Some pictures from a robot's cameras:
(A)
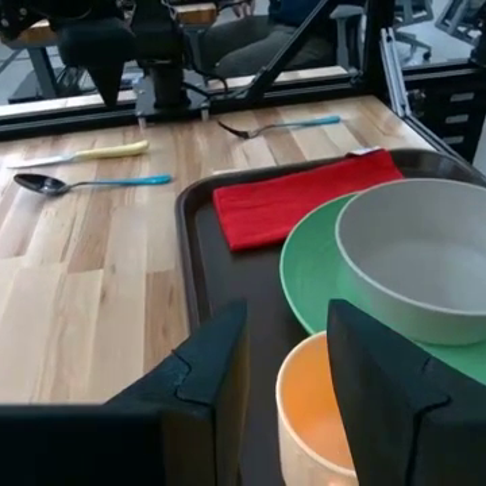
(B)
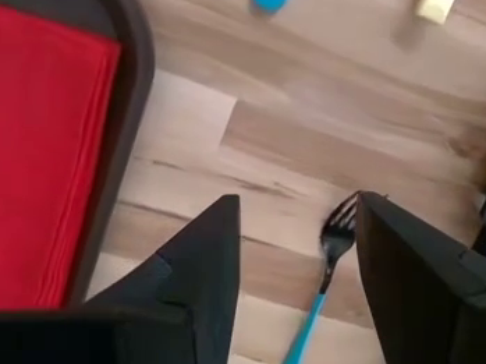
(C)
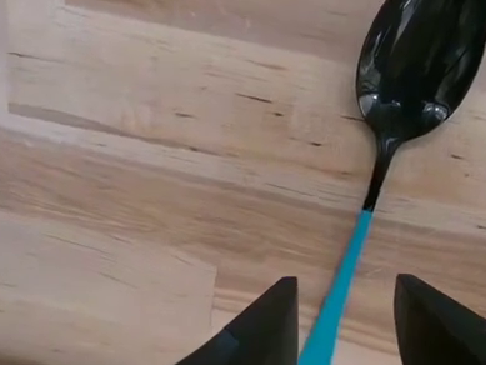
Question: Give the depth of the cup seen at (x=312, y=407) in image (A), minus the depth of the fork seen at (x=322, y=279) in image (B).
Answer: -2.0 inches

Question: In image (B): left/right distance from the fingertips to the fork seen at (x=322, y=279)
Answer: right: 1.6 inches

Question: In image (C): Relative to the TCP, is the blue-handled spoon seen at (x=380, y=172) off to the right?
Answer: yes

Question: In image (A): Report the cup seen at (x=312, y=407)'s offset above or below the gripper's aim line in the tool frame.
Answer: down: 5.3 inches

